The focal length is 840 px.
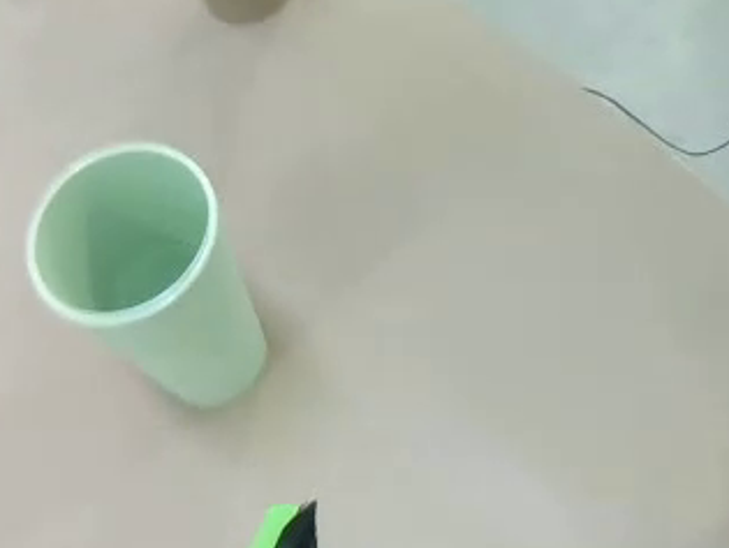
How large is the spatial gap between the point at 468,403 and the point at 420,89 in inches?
8.89

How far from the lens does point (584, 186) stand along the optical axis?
0.521 m

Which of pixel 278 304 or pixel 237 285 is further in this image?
pixel 278 304

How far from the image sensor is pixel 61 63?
61.0 cm

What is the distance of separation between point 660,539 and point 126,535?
0.305m

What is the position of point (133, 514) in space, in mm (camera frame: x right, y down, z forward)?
(-138, 138, 460)

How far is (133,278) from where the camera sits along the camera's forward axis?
45.2 centimetres

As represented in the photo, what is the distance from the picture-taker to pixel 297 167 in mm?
548

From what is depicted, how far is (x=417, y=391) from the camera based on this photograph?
47.5cm

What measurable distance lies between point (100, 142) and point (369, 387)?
26.8 centimetres

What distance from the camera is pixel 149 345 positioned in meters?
0.365

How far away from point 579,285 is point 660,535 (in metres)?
0.158

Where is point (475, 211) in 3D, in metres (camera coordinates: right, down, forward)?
(0.070, -0.040, 0.521)

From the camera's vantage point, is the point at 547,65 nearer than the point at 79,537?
No

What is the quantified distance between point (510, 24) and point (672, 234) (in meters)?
1.322

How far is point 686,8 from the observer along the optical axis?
5.600 feet

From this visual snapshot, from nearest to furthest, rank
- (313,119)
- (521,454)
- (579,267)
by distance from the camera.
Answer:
1. (521,454)
2. (579,267)
3. (313,119)

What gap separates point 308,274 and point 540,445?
0.574 ft

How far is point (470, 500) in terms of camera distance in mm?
445

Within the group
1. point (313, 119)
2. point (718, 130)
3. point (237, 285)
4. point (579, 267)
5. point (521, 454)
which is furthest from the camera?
point (718, 130)

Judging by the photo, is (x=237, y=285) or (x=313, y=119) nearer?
(x=237, y=285)

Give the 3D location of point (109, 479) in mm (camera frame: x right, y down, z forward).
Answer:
(-154, 121, 470)

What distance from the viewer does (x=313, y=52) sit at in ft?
1.929
